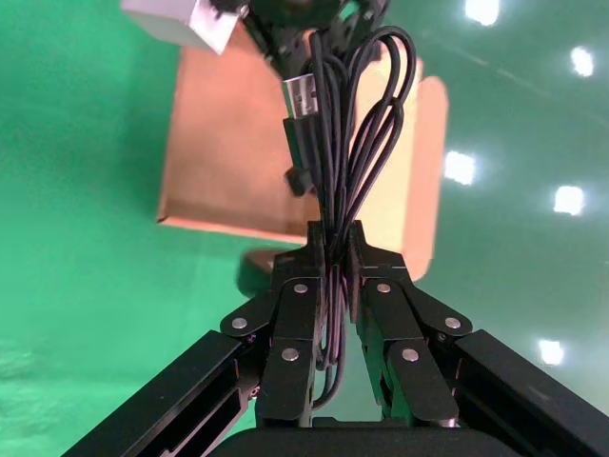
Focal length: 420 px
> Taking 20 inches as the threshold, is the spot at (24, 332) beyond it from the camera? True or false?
false
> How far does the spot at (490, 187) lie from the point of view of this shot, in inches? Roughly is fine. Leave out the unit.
25
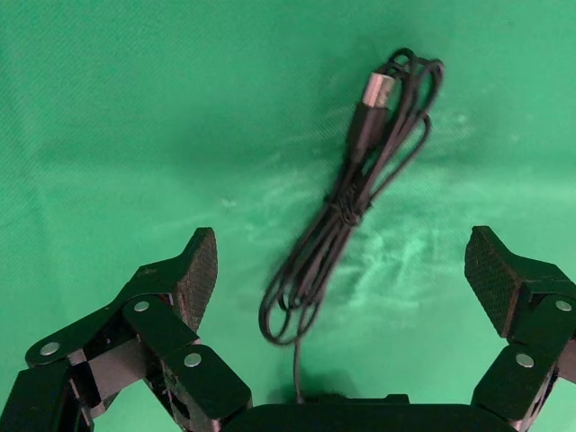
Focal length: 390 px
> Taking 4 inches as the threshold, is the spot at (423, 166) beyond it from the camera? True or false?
true
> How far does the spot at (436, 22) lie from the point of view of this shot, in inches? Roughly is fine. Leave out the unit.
6
